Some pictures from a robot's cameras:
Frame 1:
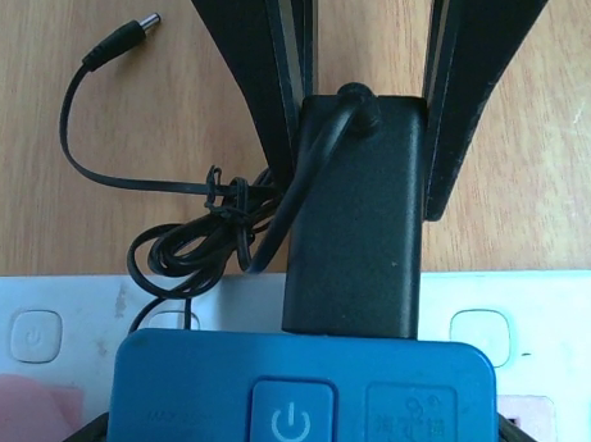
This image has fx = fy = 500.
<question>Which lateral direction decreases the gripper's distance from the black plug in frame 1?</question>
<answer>left</answer>
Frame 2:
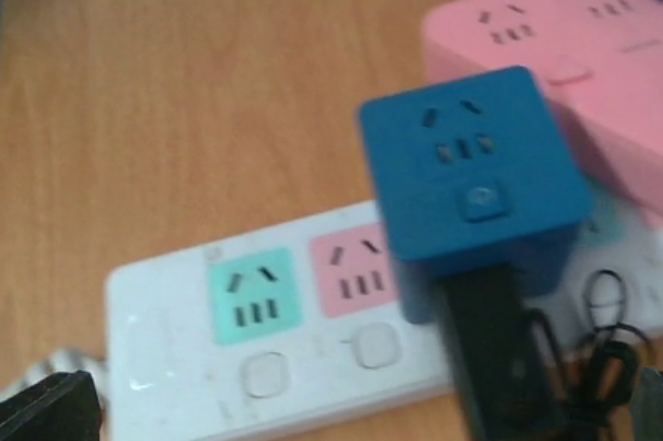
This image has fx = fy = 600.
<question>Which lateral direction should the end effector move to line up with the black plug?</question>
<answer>right</answer>
